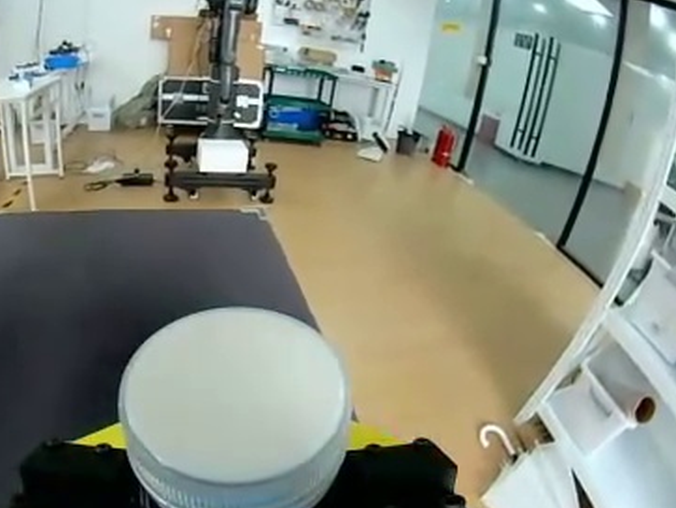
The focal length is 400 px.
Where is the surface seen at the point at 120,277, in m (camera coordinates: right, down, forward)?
(-0.236, 0.024, 0.386)

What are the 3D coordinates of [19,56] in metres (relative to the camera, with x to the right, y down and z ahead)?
(-3.067, -2.117, 2.657)

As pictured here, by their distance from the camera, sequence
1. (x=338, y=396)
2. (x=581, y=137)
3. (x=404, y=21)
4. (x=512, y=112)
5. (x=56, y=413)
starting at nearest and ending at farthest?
1. (x=338, y=396)
2. (x=56, y=413)
3. (x=581, y=137)
4. (x=512, y=112)
5. (x=404, y=21)

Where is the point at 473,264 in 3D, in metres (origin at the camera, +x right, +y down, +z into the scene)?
(0.860, 0.056, 2.397)

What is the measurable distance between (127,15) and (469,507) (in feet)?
14.532

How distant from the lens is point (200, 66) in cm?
321.9

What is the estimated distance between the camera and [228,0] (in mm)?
1857

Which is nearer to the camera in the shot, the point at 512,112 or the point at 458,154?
the point at 512,112

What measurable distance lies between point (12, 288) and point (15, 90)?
6.364 ft

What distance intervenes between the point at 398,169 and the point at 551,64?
1851 mm

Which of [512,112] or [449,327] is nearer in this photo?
[449,327]

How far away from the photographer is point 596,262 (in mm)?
2715

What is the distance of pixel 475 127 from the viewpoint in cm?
390.7

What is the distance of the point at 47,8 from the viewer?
2545 mm

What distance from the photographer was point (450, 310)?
1910mm

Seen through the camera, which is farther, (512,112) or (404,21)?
(404,21)

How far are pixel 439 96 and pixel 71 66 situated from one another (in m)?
3.830

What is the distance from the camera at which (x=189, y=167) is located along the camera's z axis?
2.328m

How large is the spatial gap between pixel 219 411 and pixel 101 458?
0.038 m

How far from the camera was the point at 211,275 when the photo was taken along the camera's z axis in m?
0.433

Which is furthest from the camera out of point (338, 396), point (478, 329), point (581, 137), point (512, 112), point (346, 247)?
point (512, 112)

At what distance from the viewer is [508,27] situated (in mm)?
3238

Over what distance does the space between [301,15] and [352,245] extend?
292.4cm
